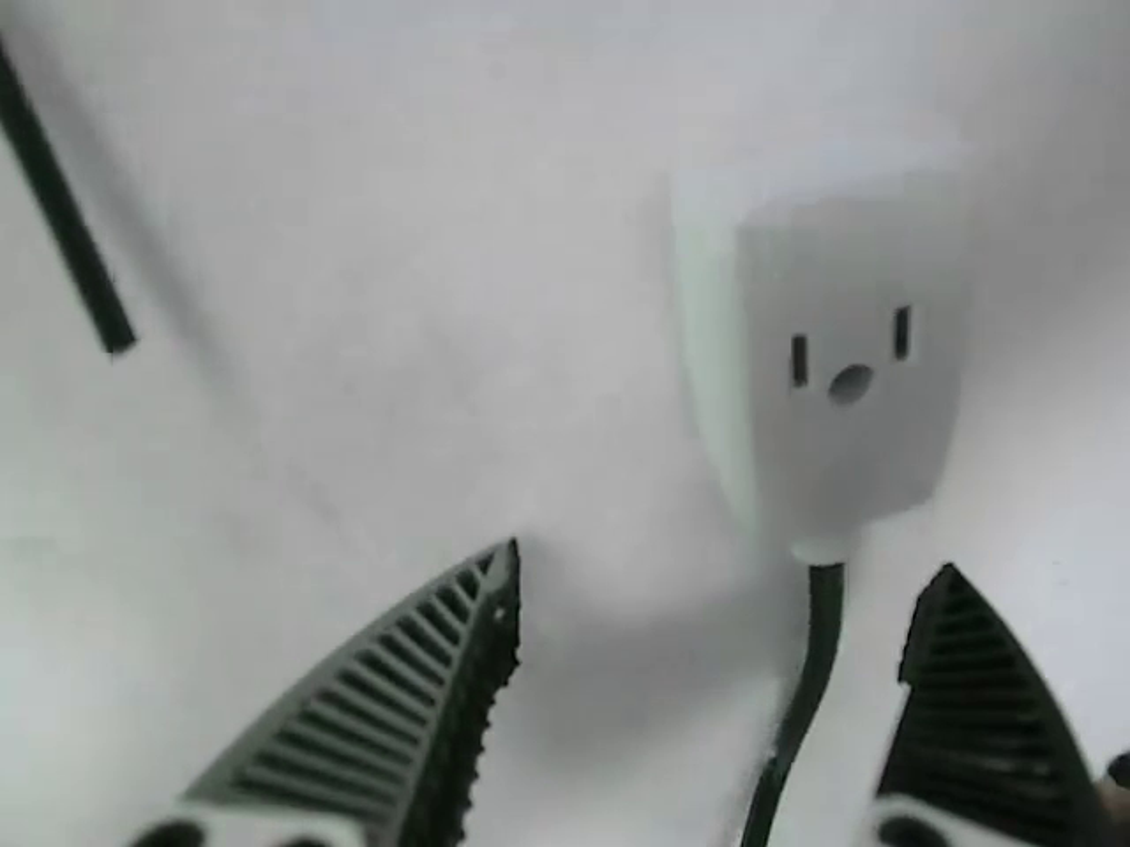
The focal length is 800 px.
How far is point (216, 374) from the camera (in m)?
0.106
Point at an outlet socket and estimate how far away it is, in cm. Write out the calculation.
Position in the image: (848, 371)
Endpoints: (686, 360), (964, 333)
Span in the image = sqrt((964 - 686)^2 + (360 - 333)^2) = 279 px
Real span ≈ 4.0 cm
Distance = focal length * real span / span in the image = 800 * 4.0 / 279 = 11.5 cm
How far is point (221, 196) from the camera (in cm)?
9.4
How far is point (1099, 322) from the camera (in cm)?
12.8
